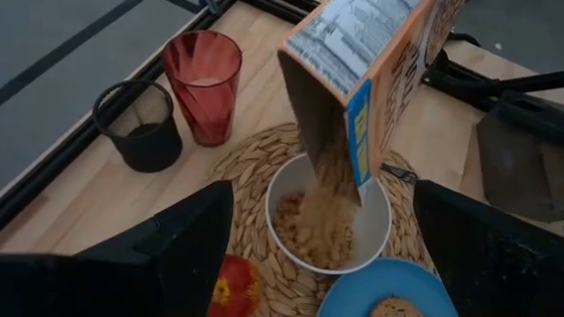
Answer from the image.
1. At which pixel can you see a white bowl, and how far away, in centimetres?
(325, 227), 37.3 cm
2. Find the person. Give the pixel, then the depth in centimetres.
No person visible
